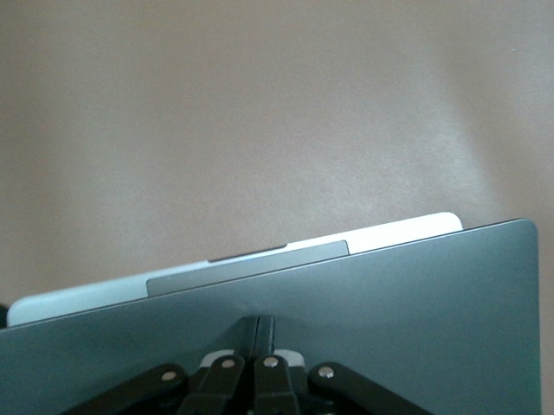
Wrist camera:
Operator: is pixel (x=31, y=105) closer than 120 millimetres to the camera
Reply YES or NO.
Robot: NO
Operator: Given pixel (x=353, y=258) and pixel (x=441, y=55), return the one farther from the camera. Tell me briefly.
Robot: Pixel (x=441, y=55).
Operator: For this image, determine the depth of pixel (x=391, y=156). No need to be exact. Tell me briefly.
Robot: Maybe 243 millimetres.
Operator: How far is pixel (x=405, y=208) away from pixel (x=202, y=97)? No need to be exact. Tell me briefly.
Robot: 165 millimetres or so.
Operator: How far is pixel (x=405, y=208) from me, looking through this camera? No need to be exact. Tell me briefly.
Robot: It's roughly 239 millimetres from the lens.
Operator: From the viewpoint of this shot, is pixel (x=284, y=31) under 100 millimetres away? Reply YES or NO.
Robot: NO
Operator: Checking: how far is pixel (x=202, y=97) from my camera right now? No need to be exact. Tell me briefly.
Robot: I'd estimate 238 millimetres.
